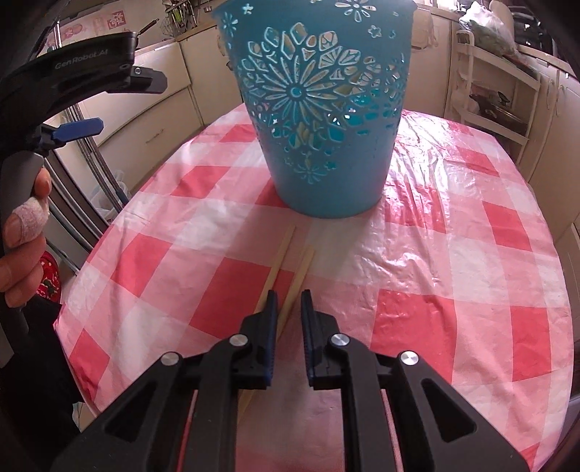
Has the point at (x=346, y=244) got more than 3.2 in of space between it and the camera? Return a boolean.
true
For this image, determine the depth of the blue perforated basket at (x=326, y=127).
4 in
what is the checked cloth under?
the blue container and the wooden sticks
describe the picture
A black gripper reaches over two thin wooden sticks on a checked tablecloth, with a blue floral cut-out container behind them and a hand at the left edge.
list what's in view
A blue cut-out container, two thin wooden sticks, a red and white checked tablecloth, black gripper parts, part of a hand, and cabinets and a small rack in the background.
